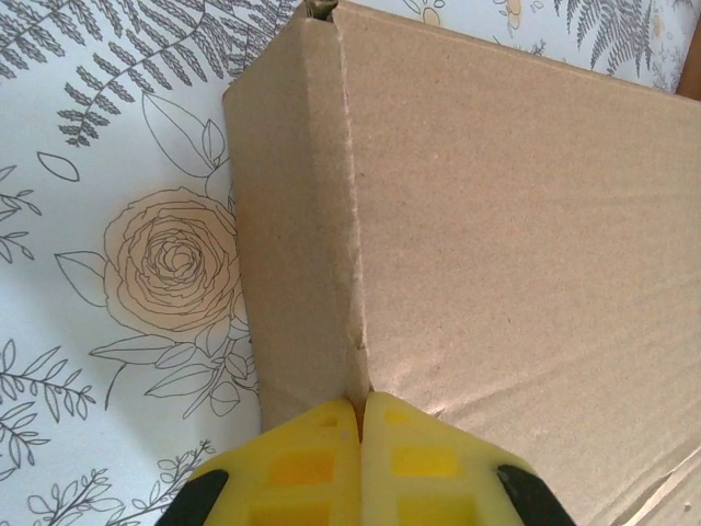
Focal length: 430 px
1. Tell me the distance between the camera and the spot at pixel x=510, y=247. Report lengths in cm.
~14.6 centimeters
2. I need to know if the spot at pixel x=586, y=219 is closer than 40 centimeters to the camera. (yes/no)
Yes
3. Q: distance between the spot at pixel x=484, y=490 and the spot at pixel x=533, y=333, in cm?
~11.0 centimeters
4. What's the distance to the spot at pixel x=464, y=92 from the camera position, in cm?
~12.7 centimeters
